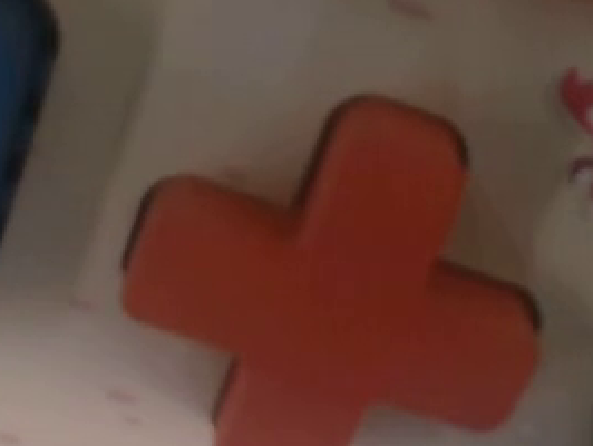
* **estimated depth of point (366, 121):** 11.6cm.
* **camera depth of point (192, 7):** 12.0cm.
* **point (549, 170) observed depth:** 12.3cm.
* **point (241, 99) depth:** 12.2cm.
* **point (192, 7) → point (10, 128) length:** 1.9cm.
